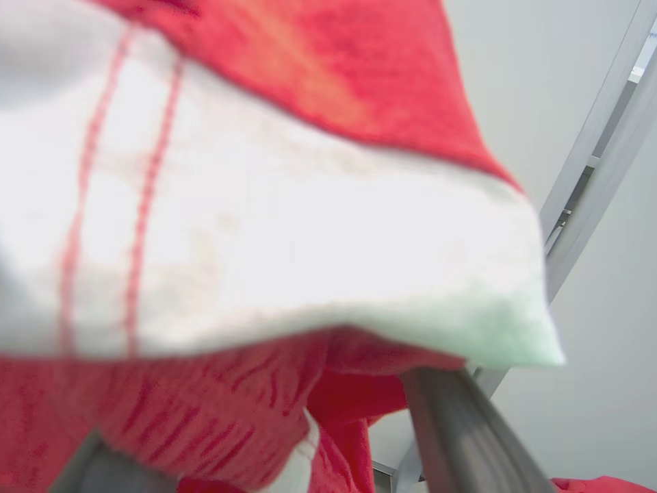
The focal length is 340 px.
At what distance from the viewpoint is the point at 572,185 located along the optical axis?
558mm

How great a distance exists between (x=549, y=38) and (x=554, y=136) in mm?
138

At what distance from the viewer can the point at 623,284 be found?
0.572 m

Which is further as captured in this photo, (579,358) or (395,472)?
(395,472)

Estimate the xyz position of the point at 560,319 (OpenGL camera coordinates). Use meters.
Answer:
(0.391, -0.124, -0.596)

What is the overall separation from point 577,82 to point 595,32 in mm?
68

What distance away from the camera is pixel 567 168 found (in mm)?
554

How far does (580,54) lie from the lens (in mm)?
522

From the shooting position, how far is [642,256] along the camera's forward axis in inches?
22.03

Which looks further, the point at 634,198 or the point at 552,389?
the point at 552,389

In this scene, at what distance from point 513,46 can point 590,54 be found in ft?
0.349

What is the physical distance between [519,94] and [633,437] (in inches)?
25.15

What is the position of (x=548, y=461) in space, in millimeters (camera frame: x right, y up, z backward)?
(425, -414, -644)

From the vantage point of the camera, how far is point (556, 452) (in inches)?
25.32

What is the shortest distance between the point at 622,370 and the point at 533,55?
1.762 feet

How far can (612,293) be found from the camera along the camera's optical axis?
57.7 centimetres

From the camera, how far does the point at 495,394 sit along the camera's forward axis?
637mm

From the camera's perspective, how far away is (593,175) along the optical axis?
0.554 m

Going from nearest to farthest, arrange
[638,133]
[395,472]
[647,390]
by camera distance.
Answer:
[638,133]
[647,390]
[395,472]

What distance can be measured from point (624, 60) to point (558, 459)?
2.254ft

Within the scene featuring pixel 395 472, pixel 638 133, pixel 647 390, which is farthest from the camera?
pixel 395 472

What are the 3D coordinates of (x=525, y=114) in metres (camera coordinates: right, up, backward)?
(0.295, 0.198, -0.547)

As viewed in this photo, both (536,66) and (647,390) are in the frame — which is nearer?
(536,66)
